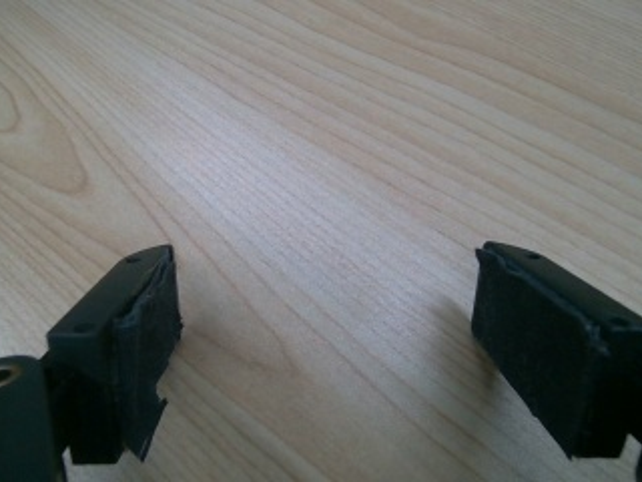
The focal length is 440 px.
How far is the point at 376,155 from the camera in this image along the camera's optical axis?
134 mm

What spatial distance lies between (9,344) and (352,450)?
0.275 feet

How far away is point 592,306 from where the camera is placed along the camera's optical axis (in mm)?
66

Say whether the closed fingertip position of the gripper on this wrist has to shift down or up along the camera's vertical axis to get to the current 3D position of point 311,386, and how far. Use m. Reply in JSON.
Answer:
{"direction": "down", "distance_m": 0.026}

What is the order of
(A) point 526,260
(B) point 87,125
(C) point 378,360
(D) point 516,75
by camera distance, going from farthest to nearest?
(D) point 516,75
(B) point 87,125
(C) point 378,360
(A) point 526,260

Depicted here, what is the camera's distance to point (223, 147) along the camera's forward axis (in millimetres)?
132

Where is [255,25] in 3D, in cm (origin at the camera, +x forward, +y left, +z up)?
(16.3, 2.5, 8.2)

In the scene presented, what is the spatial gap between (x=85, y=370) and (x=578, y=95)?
0.165m

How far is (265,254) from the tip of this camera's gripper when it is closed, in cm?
1.6

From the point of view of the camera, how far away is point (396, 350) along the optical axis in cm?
10.4

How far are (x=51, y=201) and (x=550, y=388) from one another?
128 mm

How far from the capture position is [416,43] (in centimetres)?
16.1

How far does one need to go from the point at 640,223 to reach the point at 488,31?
0.290 ft

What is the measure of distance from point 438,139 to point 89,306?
11.1 centimetres

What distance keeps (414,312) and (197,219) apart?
6.2cm

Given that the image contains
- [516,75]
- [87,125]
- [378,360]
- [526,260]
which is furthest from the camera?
[516,75]

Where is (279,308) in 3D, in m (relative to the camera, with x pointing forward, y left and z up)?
(0.107, 0.010, -0.017)

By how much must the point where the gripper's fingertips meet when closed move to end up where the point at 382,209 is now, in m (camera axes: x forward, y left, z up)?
(0.011, -0.016, 0.015)

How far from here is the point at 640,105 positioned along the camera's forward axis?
0.150 meters

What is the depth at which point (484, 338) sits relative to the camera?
0.102m

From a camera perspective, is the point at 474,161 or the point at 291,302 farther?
the point at 474,161

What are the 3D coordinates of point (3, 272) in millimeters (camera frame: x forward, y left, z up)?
(108, 83, -8)

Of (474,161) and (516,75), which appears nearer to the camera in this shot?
(474,161)

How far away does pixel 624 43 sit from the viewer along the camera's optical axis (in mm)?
167

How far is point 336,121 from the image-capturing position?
14.0 cm

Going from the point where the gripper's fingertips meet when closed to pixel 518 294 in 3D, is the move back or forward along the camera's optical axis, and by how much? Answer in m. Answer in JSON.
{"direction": "back", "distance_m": 0.035}
